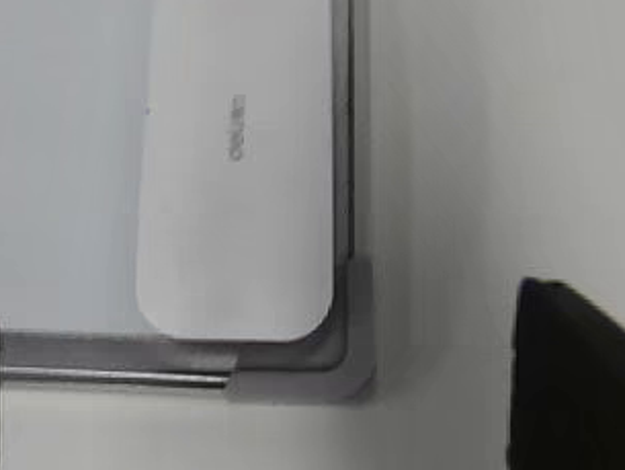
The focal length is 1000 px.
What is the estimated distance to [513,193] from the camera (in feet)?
1.185

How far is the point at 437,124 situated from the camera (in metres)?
0.369

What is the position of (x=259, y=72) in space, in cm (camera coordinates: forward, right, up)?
(33.6, -1.8, 5.5)

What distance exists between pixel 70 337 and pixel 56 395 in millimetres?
20

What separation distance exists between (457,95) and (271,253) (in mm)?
104

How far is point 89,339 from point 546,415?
24.1cm

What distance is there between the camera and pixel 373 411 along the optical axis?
0.337 m

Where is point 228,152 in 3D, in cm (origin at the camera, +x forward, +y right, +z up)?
(32.6, -2.7, 2.7)

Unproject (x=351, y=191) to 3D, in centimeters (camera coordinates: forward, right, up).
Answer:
(35.2, 1.4, 1.5)

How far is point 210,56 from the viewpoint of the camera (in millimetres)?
339

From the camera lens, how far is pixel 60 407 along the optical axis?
1.097ft

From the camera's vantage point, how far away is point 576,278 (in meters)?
0.353

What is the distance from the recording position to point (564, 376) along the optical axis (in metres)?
0.106

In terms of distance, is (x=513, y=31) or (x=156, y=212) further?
(x=513, y=31)

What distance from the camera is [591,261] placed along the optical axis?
35.4 centimetres

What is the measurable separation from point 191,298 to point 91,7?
0.130m

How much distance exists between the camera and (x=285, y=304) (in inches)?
12.29

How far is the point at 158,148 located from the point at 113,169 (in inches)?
1.25

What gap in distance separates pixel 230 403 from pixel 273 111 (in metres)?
0.097
